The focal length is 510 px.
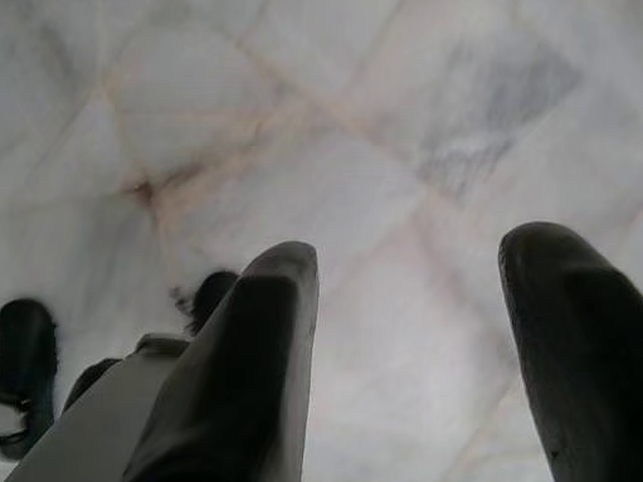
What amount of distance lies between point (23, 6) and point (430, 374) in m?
0.67

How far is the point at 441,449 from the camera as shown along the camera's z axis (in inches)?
25.92

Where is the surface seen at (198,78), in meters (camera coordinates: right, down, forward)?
(-0.150, -0.198, 0.624)

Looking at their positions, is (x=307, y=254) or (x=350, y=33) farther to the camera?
(x=350, y=33)

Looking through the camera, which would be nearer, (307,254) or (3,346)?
(307,254)

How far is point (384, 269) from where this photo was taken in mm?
646

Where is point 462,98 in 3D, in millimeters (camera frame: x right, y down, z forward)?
(180, -181, 642)

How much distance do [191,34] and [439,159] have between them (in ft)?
1.12

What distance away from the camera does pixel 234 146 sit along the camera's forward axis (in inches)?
24.81

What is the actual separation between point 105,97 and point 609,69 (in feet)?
2.11

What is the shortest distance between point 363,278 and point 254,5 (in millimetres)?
363

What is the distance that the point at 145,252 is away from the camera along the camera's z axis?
632mm

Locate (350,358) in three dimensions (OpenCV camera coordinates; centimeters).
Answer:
(3.8, 14.9, 64.8)

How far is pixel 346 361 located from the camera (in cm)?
64.8

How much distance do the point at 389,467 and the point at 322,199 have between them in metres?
0.36

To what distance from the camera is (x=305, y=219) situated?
638mm

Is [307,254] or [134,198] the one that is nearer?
[307,254]

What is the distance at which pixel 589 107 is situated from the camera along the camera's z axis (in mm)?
651

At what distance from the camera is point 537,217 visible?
2.141 feet

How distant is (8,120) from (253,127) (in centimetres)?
29.2

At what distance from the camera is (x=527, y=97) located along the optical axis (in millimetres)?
645
